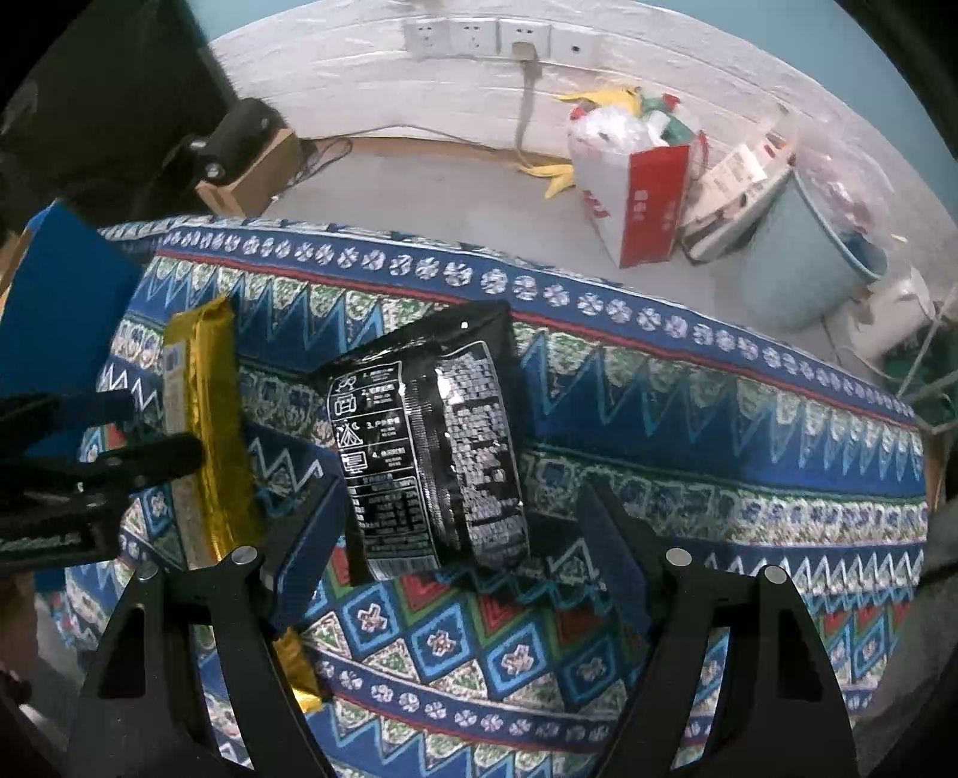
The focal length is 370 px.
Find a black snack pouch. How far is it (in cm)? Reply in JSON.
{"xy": [420, 403], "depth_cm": 13.4}
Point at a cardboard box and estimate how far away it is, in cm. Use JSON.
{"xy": [244, 198], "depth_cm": 64.2}
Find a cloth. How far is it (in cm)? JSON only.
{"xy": [753, 452], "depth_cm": 13.3}
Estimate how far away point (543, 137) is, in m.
0.593
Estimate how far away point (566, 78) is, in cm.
44.5
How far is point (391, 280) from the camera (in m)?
0.163
